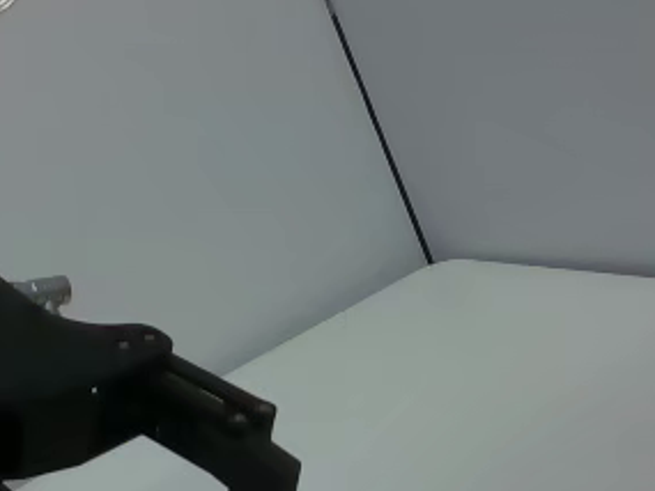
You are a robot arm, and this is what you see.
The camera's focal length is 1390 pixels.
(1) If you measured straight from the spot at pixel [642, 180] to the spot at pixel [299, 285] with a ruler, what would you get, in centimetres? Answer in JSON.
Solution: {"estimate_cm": 27.3}
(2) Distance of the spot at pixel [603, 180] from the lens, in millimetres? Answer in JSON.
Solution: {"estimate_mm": 797}
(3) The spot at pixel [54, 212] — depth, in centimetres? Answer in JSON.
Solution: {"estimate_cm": 87.1}
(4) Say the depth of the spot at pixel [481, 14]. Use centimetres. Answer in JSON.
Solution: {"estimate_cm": 82.0}
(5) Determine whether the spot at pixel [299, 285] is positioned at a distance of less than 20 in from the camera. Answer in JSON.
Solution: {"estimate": false}
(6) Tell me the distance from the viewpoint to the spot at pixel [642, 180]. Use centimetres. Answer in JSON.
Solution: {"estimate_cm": 76.7}
